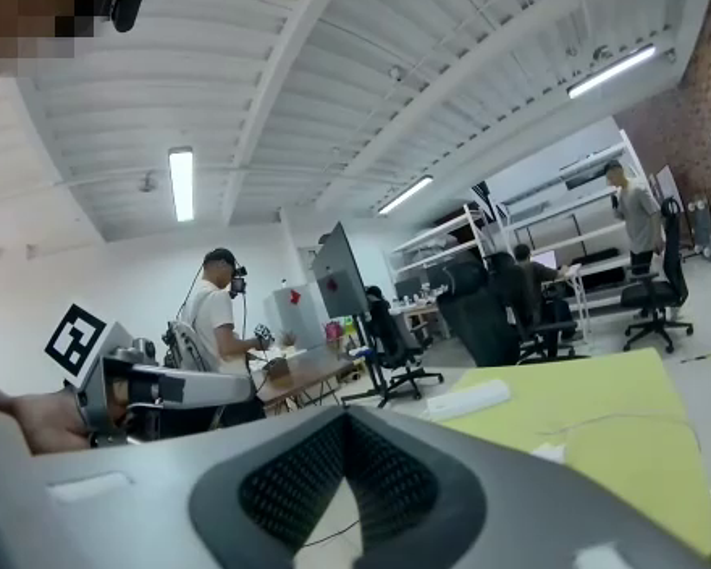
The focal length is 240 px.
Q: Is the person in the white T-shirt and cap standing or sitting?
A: The person is standing.
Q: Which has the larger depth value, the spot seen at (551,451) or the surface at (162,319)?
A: surface at (162,319)
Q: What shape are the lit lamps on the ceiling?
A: Long, thin rectangles
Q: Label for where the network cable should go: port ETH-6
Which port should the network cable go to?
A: ETH-6
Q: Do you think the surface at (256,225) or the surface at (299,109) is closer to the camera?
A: surface at (299,109)
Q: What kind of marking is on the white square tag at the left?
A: A black-and-white blocky code pattern
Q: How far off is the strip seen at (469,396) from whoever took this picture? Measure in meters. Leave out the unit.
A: 0.58
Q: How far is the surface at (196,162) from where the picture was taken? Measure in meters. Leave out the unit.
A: 2.06
